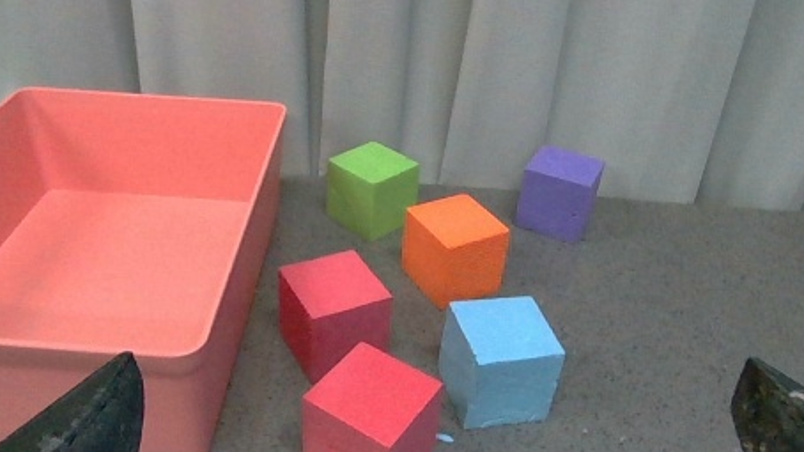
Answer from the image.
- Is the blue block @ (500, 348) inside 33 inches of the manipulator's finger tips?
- Yes.
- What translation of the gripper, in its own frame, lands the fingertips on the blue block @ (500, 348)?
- 2.9 inches right, 7.9 inches down, 10.6 inches forward.
